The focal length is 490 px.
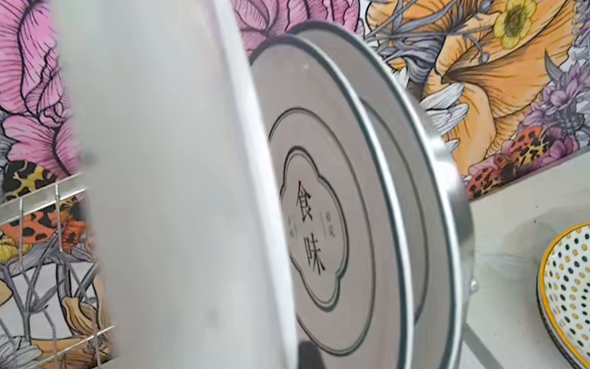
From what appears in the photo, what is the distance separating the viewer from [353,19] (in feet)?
1.53

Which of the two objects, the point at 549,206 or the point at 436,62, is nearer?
the point at 436,62

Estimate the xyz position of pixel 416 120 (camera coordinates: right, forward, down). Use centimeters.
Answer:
(4.0, 16.6, -2.1)

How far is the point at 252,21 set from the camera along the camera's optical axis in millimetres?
424

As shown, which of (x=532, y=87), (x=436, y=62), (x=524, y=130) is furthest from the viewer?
(x=524, y=130)

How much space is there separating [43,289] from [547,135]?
0.67 metres

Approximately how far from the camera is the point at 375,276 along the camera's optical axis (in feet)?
0.63

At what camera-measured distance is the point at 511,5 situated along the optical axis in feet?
1.76

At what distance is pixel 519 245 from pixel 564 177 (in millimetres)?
144

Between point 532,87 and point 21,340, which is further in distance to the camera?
point 532,87

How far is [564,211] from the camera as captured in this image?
681mm

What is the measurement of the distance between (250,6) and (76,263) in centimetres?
30.1

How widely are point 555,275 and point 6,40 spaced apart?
1.907 feet

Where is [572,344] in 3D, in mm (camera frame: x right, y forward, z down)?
(269, 520, 140)

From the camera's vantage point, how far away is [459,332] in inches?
6.78

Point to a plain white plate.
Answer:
(140, 129)

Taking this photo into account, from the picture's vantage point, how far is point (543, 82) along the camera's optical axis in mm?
640

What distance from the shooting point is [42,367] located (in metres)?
0.58
